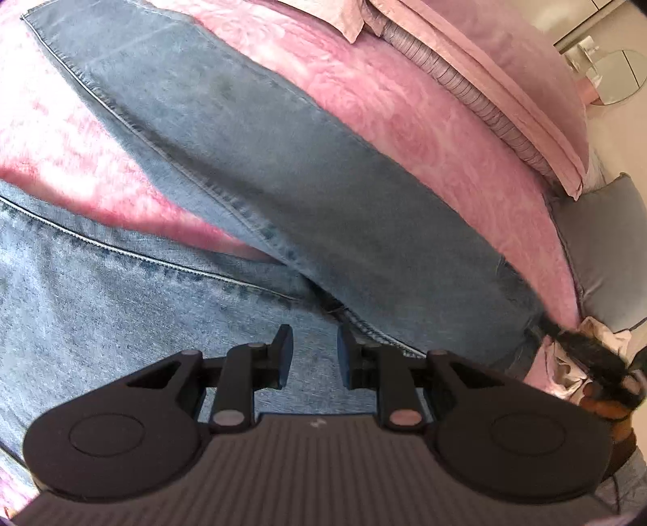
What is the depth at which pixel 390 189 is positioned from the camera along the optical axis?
1.086 feet

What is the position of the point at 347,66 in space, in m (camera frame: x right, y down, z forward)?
(0.046, -0.297, 0.395)

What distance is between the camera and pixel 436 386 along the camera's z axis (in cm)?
8.0

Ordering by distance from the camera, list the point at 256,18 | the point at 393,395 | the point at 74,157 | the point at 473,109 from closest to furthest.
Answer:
1. the point at 393,395
2. the point at 74,157
3. the point at 256,18
4. the point at 473,109

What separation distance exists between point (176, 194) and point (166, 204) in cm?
1.1

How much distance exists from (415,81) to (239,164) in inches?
16.10

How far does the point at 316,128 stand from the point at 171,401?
31.7 cm

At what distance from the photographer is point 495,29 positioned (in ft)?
1.26

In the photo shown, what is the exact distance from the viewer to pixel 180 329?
7.30 inches

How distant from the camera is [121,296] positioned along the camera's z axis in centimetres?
17.3

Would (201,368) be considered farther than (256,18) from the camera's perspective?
No

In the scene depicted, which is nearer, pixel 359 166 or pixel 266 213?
pixel 266 213

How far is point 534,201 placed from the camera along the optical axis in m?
0.56

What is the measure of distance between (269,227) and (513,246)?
43.3 cm

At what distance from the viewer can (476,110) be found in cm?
54.4

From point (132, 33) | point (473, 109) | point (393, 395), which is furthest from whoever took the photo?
point (473, 109)

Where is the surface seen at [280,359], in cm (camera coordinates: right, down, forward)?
(-1.3, 3.5, 10.2)

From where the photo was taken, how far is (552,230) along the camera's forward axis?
0.57 meters

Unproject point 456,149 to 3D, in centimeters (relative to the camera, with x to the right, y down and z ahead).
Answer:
(23.5, -18.6, 45.0)

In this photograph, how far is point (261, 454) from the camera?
0.163 feet

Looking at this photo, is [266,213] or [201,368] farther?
[266,213]

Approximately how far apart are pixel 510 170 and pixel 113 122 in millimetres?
704

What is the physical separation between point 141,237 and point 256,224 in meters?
0.09
